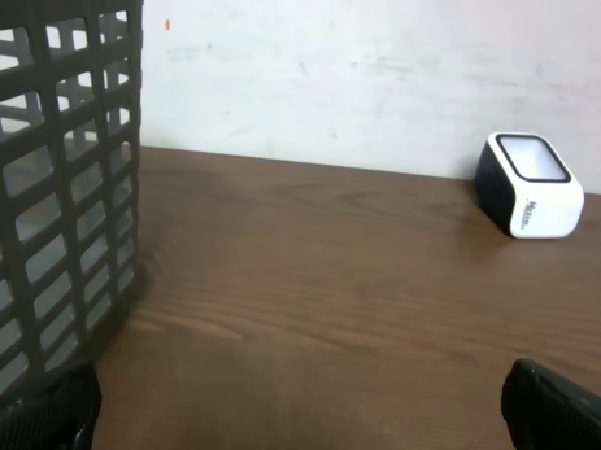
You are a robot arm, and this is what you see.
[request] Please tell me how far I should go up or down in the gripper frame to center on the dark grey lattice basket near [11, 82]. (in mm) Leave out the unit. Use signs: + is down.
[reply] -56
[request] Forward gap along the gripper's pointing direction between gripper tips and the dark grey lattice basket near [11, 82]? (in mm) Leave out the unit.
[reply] 86
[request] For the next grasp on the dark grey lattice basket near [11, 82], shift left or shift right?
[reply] left
